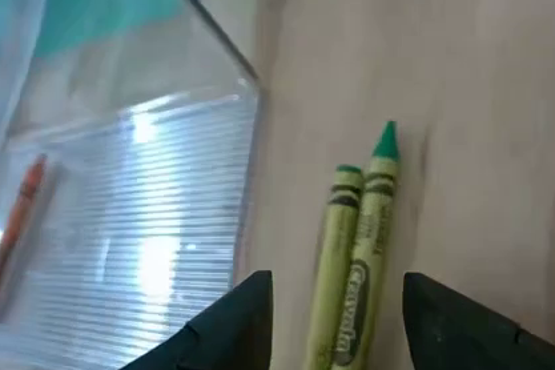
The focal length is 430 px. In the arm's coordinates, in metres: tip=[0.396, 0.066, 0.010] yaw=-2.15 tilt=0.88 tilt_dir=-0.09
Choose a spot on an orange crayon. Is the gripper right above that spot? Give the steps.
Orange crayon: pixel (28, 186)
Spot straight below the gripper: (360, 299)
Error right in the image ≈ -0.191 m
Error up in the image ≈ 0.082 m
Image right, in the arm's axes = (cos(yaw), sin(yaw)) = (cos(-2.15), sin(-2.15)) = (-0.547, -0.837)
Image up, in the arm's axes = (-sin(yaw), cos(yaw)) = (0.837, -0.547)
Move = error right × image right + error up × image up = -0.191 × (-0.547, -0.837) + 0.082 × (0.837, -0.547) = (0.173, 0.115) m
Goal = tip + move = (0.396, 0.066) + (0.173, 0.115) = (0.569, 0.181) m
Length of the move = √(0.173² + 0.115²) = 0.208 m
Lined up (within 0.02 m)? 0.208 ≥ 0.02, so no
